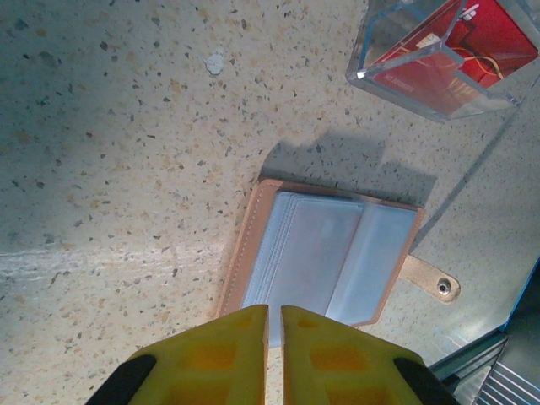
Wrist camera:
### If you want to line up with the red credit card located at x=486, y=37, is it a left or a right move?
right

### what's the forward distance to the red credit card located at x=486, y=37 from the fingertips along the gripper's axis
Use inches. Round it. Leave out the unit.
4

